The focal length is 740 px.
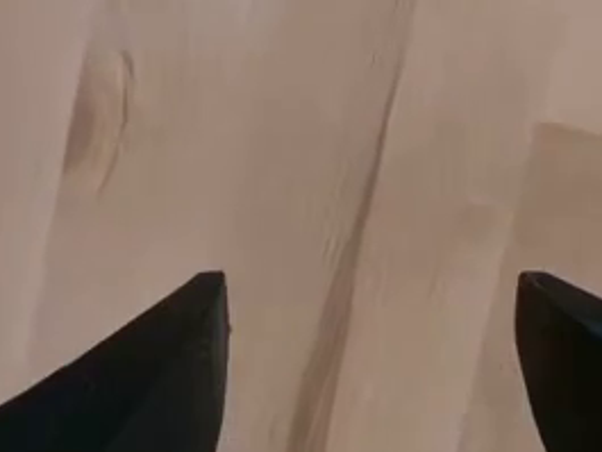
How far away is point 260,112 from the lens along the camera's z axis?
0.22 meters

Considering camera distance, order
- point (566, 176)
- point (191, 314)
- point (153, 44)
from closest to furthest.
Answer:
point (191, 314) → point (153, 44) → point (566, 176)

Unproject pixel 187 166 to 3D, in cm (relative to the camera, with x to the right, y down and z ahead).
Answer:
(-3.4, -1.8, 22.4)

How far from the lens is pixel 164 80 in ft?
0.71

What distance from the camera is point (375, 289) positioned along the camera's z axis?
23.7 cm

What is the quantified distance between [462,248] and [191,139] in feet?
0.30

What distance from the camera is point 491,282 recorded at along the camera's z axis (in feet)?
0.79

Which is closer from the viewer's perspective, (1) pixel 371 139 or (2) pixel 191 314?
(2) pixel 191 314

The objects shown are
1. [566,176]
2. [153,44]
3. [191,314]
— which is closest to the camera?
[191,314]

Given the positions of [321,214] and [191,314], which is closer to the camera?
[191,314]

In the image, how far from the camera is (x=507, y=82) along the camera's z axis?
228mm

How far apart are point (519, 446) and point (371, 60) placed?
138 millimetres

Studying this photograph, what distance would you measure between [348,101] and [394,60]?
0.061ft

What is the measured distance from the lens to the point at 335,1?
218 mm

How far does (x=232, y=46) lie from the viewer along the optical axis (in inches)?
8.57

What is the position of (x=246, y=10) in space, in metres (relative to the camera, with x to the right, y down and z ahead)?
(-0.016, -0.064, 0.216)

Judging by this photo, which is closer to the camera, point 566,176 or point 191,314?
point 191,314

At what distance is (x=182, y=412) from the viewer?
8.1cm

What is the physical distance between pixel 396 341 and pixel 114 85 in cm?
11.9

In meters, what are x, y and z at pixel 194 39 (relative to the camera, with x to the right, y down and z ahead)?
(-0.032, -0.055, 0.216)

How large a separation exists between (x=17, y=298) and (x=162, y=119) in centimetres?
7.0

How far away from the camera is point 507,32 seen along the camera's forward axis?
225 millimetres

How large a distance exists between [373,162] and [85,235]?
0.09 metres
